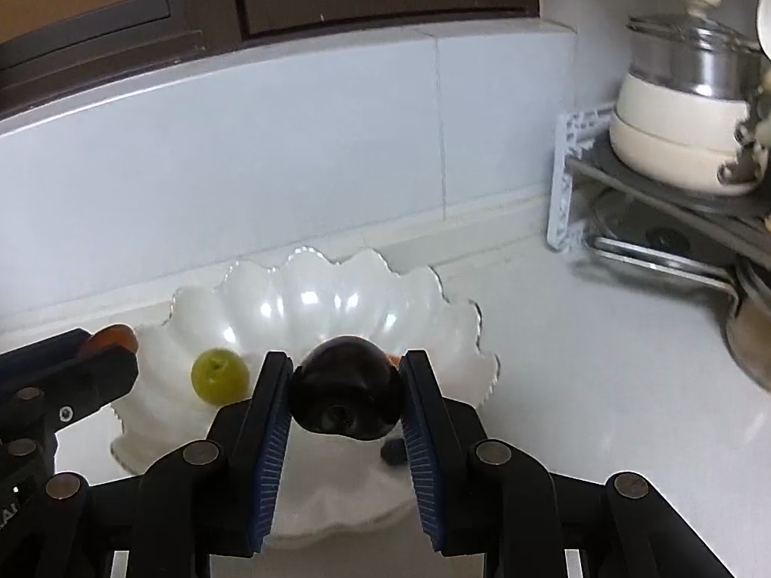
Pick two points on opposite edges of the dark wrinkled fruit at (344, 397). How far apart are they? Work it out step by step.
True size ≈ 2.5 cm
Edge pixels: (339, 434), (354, 336)
Apparent size = sqrt((354 - 339)^2 + (434 - 336)^2) = 99 px
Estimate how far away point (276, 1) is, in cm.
42.1
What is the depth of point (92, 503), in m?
0.064
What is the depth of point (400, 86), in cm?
43.2
